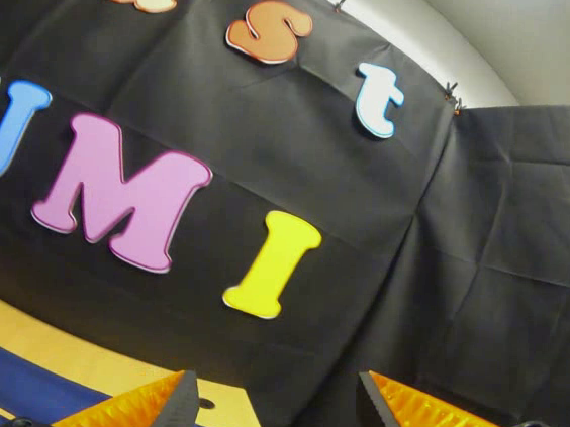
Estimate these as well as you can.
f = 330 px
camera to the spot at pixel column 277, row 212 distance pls The depth is 85 centimeters.
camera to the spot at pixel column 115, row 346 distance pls The depth is 74 centimeters.
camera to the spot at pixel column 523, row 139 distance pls The depth is 82 centimeters.
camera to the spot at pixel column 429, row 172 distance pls The depth is 106 centimeters.
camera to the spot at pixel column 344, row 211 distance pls The depth is 92 centimeters.
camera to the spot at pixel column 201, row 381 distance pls The depth is 80 centimeters.
